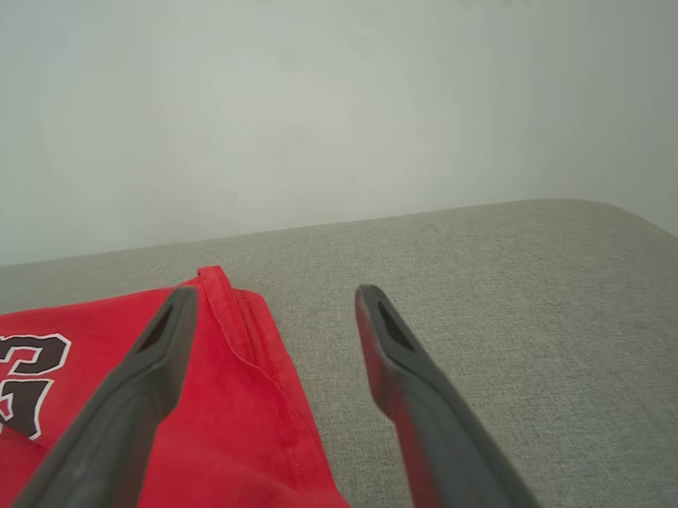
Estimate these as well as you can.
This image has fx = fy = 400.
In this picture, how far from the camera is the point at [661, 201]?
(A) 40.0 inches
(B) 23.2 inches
(B) 23.2 inches
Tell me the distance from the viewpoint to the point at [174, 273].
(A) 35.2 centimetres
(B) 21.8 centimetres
(A) 35.2 centimetres
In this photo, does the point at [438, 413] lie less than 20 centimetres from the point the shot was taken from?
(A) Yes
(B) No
(A) Yes
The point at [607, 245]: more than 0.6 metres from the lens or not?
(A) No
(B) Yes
(A) No
